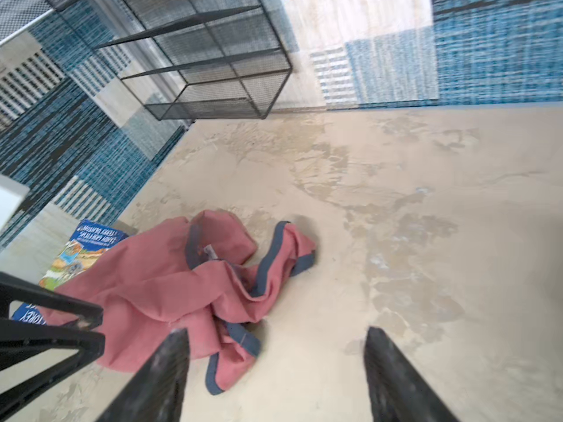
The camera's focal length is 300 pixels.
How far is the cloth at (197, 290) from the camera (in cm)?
38.8
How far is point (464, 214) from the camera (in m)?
0.329
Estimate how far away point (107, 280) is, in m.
0.386
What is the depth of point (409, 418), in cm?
6.5
